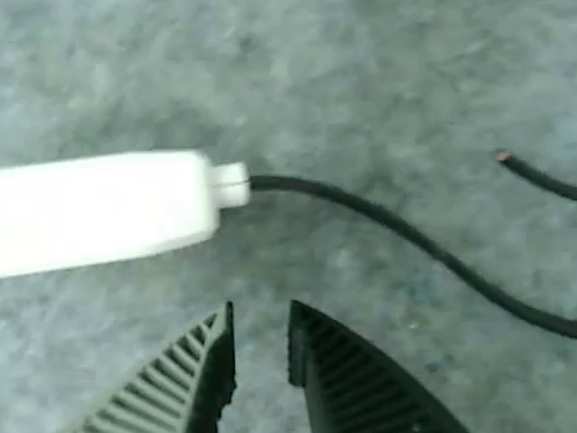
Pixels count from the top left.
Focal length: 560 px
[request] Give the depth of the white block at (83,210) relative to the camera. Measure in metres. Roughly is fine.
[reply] 0.11 m or so.
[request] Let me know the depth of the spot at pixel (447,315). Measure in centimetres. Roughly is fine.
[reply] It's about 14 cm away.
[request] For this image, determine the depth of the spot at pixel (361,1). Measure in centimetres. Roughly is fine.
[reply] The depth is 14 cm.
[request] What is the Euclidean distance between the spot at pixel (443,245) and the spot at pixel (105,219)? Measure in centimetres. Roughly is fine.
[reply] ~8 cm
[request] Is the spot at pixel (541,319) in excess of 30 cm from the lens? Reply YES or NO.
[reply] NO.
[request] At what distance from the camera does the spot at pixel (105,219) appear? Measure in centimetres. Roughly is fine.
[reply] 11 cm from the camera.
